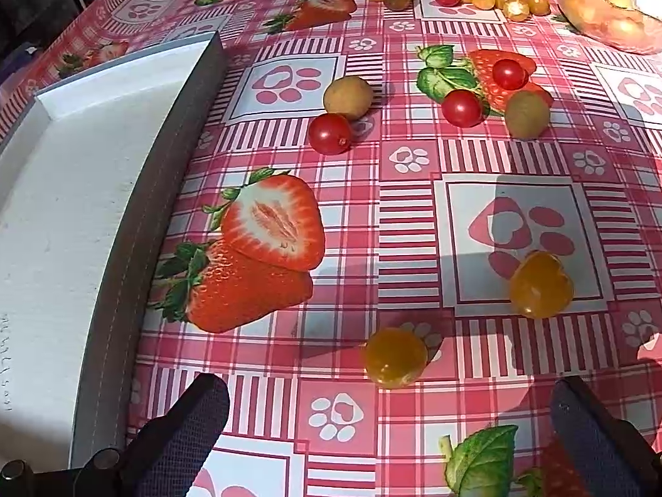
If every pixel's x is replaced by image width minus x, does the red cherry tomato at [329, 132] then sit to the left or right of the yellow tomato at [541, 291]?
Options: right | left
right
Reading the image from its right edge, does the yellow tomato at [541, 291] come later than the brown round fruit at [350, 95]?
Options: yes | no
no
